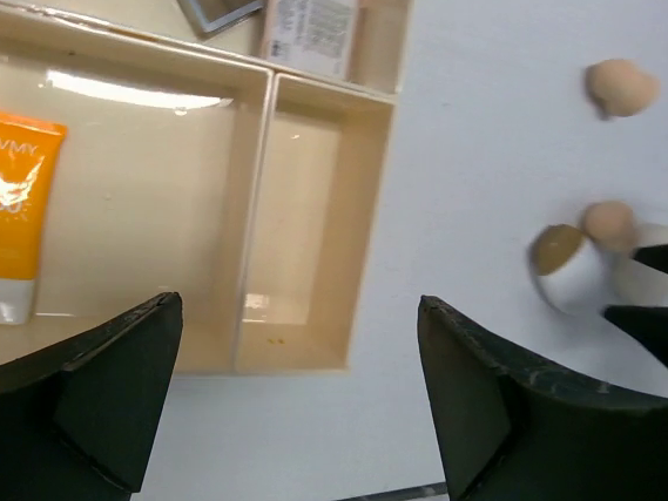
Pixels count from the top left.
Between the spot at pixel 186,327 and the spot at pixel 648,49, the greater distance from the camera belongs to the spot at pixel 648,49.
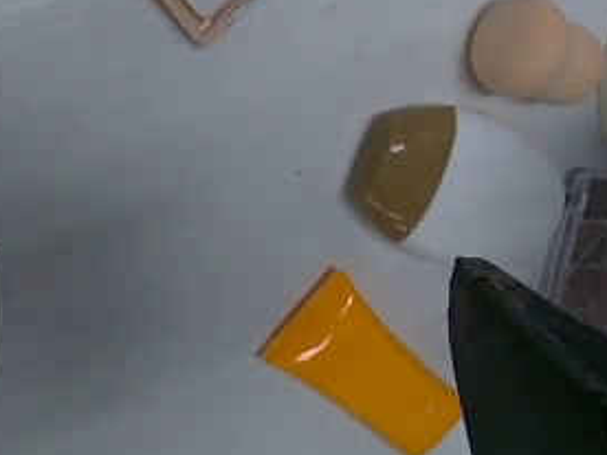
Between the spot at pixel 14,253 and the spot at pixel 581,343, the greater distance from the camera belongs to the spot at pixel 14,253.
